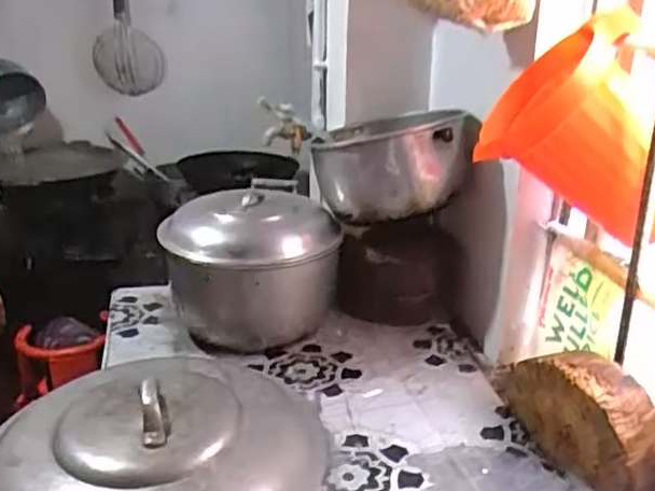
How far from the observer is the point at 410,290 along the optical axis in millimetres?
1062

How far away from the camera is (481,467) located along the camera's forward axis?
77.0cm

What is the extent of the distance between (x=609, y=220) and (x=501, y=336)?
0.872 feet

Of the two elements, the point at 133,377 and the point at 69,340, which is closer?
the point at 133,377

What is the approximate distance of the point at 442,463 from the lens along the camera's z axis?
30.72 inches

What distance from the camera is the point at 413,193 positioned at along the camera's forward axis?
3.134 ft

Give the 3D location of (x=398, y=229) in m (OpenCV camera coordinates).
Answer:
(0.108, -0.024, 1.028)

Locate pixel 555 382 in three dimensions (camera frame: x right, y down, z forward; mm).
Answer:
(261, 157, 758)

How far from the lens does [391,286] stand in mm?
1066

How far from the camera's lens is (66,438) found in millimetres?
732

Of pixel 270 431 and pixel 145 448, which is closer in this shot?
pixel 145 448

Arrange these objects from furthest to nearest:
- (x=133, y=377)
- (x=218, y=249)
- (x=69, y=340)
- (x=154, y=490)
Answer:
(x=69, y=340) > (x=218, y=249) > (x=133, y=377) > (x=154, y=490)

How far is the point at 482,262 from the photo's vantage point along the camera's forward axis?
3.405 feet

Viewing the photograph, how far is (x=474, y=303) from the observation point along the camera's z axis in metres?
1.058

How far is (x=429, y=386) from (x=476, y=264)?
22.5cm

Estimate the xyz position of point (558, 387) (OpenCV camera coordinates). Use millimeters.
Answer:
(263, 161, 753)

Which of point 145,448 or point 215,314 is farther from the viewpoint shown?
point 215,314

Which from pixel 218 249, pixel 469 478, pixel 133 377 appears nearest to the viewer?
pixel 469 478

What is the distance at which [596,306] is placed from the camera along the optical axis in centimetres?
83.4

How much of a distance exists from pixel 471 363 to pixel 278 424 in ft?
1.058

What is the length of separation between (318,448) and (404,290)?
342mm

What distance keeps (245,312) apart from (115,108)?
176.1 cm

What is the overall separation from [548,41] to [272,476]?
2.075 feet
